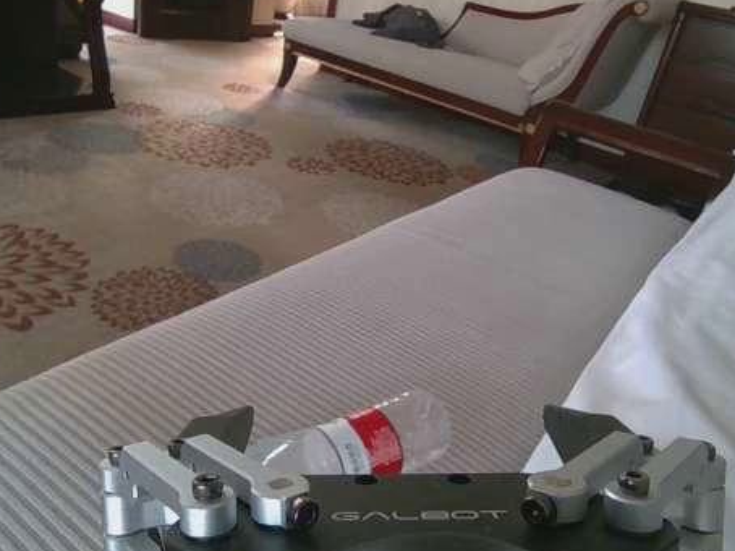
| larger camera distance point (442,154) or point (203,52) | point (203,52) |
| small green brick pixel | no small green brick in view |
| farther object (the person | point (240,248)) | not found |
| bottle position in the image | (348,446) |
